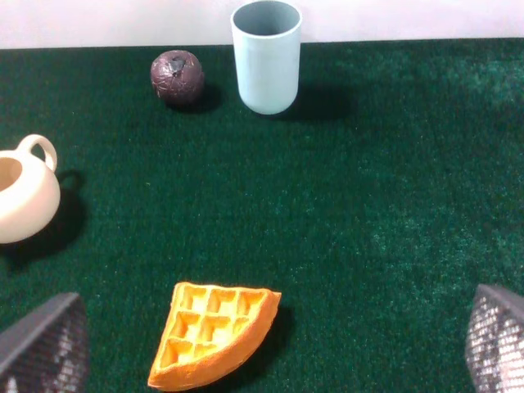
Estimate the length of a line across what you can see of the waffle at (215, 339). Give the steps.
Actual size ~ 6.9 cm
Opposite edges: (165, 325), (255, 351)
Apparent size = sqrt((255 - 165)**2 + (351 - 325)**2) = 94 px
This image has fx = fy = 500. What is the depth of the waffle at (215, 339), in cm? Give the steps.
Depth = focal length * actual size / apparent size = 500 * 6.9 / 94 = 36.7 cm
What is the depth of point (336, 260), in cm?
44.2
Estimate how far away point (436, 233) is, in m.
0.459
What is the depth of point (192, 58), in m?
0.560
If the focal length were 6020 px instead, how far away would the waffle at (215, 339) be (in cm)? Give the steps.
Depth = focal length * actual size / apparent size = 6020 * 6.9 / 94 = 441.9 cm
